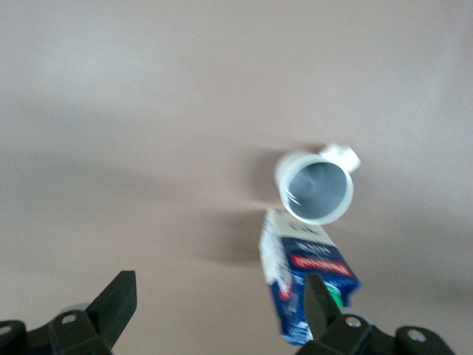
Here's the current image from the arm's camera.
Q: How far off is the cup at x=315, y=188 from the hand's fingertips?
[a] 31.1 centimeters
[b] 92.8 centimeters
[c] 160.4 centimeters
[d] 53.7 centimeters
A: a
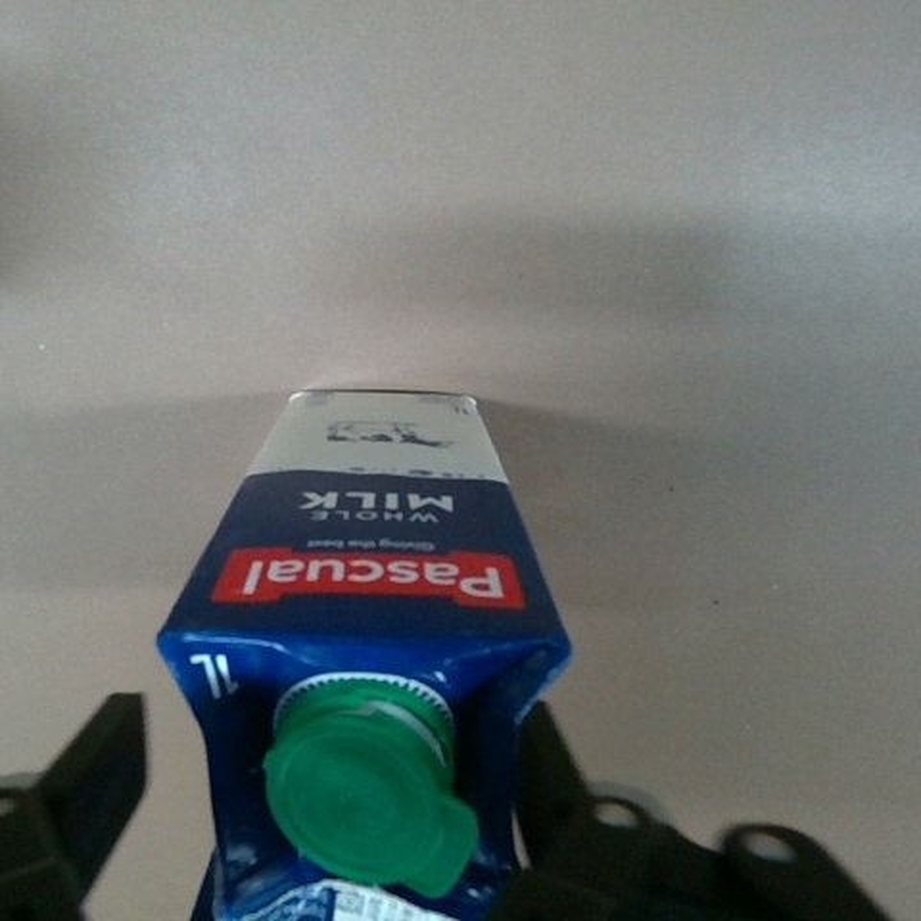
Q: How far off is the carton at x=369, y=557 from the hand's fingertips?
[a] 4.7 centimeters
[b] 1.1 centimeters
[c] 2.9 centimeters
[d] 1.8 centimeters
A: a
